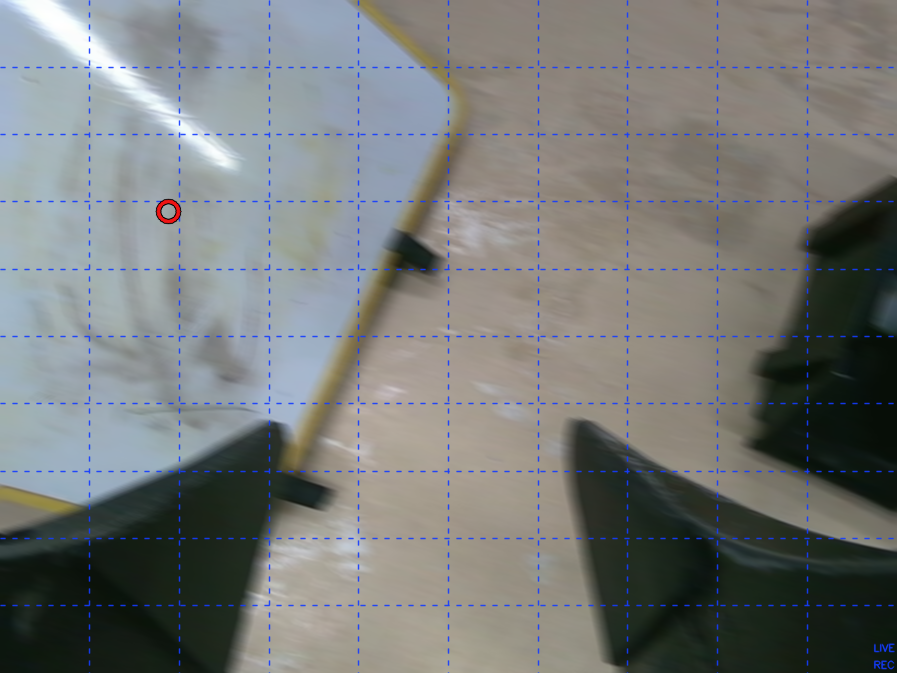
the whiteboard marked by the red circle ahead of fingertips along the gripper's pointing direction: 0.137 m
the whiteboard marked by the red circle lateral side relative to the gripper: left
